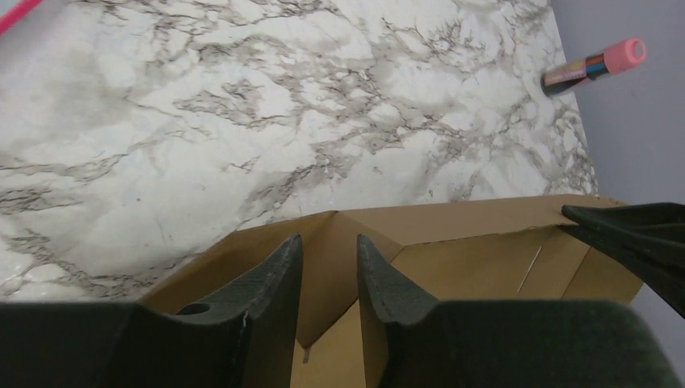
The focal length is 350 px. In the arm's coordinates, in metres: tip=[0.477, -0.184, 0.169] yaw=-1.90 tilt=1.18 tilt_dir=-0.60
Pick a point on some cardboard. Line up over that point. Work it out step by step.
Cardboard: pixel (479, 250)
Where the gripper would land: (229, 258)
Gap right in the picture ≈ 0.193 m
Gap up in the picture ≈ 0.008 m
Picture right, in the arm's axes = (cos(yaw), sin(yaw)) = (cos(-1.90), sin(-1.90)) = (-0.323, -0.946)
Picture up, in the arm's axes = (-sin(yaw), cos(yaw)) = (0.946, -0.323)
Move = gap right × picture right + gap up × picture up = 0.193 × (-0.323, -0.946) + 0.008 × (0.946, -0.323) = (-0.055, -0.185) m
Goal = tip + move = (0.477, -0.184) + (-0.055, -0.185) = (0.422, -0.369) m
Distance to move = √((-0.055)² + (-0.185)²) = 0.193 m
Lined up already (within 0.02 m)? 0.193 ≥ 0.02, so no
